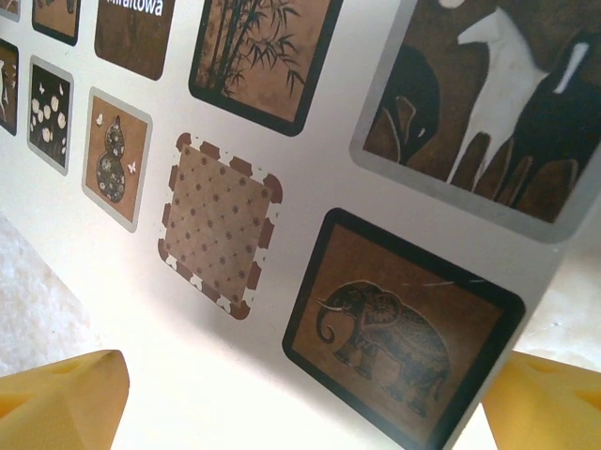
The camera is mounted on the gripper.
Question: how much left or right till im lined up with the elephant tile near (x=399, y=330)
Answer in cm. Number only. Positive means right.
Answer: +1.8

